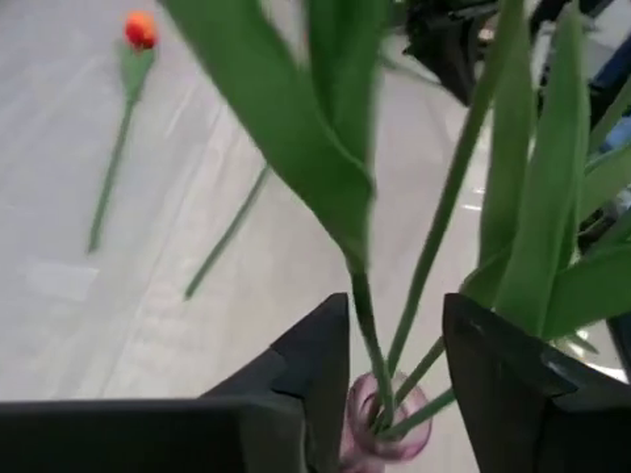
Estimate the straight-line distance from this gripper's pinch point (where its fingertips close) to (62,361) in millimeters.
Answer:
258

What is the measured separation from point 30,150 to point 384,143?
36.7 centimetres

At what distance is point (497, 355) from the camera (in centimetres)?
7.0

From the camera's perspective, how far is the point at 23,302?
0.300 meters

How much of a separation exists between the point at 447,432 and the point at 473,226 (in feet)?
0.814

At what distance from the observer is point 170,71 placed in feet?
1.671

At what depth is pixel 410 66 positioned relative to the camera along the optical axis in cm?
70.0

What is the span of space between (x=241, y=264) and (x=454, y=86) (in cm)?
25.5

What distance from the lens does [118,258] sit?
34.0 centimetres

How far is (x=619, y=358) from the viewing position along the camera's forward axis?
1.338 ft

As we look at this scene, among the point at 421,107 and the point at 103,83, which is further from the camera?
the point at 421,107

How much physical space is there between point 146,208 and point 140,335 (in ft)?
0.389

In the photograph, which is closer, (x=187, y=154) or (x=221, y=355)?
(x=221, y=355)

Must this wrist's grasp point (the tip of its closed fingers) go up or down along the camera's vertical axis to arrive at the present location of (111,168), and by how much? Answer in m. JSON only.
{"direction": "up", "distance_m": 0.080}

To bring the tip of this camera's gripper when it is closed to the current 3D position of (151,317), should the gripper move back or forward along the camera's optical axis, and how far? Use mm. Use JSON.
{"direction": "forward", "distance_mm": 209}

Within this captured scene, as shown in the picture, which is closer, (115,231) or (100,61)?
(115,231)

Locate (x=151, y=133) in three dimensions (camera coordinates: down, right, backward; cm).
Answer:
(-10.2, -15.9, -43.6)

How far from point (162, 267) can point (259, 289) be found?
7.7cm

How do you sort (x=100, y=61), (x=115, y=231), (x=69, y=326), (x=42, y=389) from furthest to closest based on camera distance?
(x=100, y=61)
(x=115, y=231)
(x=69, y=326)
(x=42, y=389)

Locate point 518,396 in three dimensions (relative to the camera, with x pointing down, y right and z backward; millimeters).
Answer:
(25, 32, -63)

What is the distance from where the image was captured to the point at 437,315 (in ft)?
1.262

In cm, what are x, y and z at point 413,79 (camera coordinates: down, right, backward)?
(-25.4, 15.9, -67.6)

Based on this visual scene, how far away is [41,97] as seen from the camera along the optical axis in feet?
1.393

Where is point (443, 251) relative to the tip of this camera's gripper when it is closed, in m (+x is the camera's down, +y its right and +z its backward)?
(-0.004, 0.115, -0.332)

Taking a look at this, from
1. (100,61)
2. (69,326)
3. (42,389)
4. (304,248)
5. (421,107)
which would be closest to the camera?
(42,389)

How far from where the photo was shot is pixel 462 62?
37.9cm
